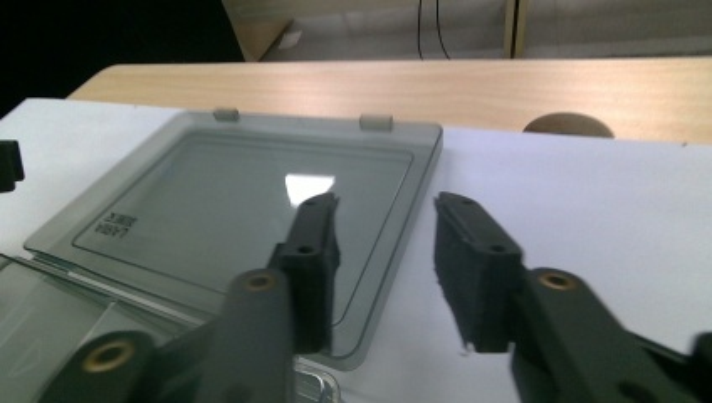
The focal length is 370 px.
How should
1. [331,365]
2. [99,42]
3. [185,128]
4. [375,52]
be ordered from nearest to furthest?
[331,365], [185,128], [99,42], [375,52]

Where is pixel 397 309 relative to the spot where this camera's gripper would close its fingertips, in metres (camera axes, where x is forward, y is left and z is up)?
(0.045, -0.009, -0.040)

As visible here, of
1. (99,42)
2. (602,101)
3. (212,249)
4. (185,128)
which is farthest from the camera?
(99,42)

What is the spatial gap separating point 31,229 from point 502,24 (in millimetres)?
1595

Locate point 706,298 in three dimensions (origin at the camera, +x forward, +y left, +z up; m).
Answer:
(0.132, -0.127, -0.035)

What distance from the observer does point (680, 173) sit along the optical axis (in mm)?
165

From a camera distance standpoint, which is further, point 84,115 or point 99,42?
point 99,42

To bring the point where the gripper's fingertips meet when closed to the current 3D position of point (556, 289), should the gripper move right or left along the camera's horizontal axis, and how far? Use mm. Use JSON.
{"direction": "right", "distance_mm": 28}

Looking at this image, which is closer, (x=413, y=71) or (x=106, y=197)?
(x=106, y=197)

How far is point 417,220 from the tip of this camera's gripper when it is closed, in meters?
0.07

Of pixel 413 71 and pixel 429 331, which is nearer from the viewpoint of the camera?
pixel 429 331

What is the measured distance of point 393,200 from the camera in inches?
7.52

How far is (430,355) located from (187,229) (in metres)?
0.15

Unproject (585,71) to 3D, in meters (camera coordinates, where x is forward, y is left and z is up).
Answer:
(0.254, -0.161, 0.091)

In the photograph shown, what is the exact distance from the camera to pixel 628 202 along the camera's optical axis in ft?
0.53

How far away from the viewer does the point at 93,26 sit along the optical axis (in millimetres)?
810

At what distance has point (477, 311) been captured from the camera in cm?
7.1

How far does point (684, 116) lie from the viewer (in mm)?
210

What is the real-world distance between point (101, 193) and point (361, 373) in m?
0.22

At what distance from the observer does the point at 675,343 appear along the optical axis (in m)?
0.12

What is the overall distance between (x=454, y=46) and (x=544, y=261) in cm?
146.7

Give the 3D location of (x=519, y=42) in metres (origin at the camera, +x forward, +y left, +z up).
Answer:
(1.307, -0.593, 0.570)

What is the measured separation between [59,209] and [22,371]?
0.14 m

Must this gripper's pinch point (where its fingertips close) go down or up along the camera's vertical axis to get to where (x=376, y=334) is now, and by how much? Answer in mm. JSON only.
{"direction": "down", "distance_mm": 50}

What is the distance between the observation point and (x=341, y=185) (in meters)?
0.21

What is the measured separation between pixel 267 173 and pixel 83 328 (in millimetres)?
123

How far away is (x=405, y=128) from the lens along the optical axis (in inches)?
8.76
